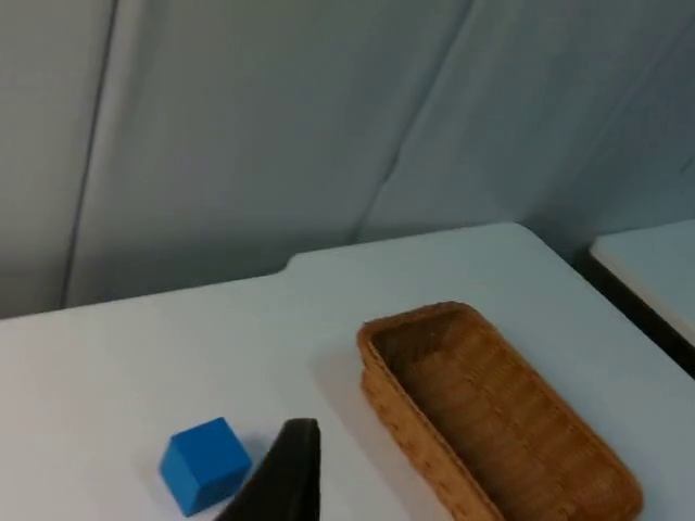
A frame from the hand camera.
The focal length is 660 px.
1. will need to grip the blue cube, how wide is it
The blue cube: about 2.7 inches.
2. From where this photo was taken, how far away is the basket?
That's 29.7 inches.
